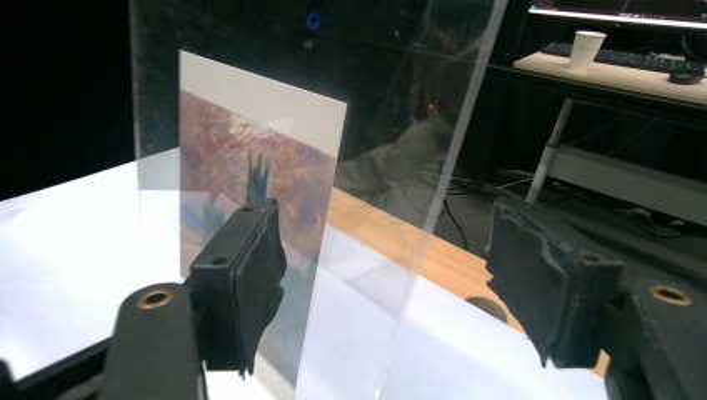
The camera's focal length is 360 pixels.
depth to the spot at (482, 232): 1.61 meters
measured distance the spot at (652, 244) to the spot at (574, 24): 1.03 meters
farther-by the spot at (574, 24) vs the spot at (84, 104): 0.46 meters
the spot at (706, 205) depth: 1.30 meters
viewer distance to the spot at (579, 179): 1.50 meters
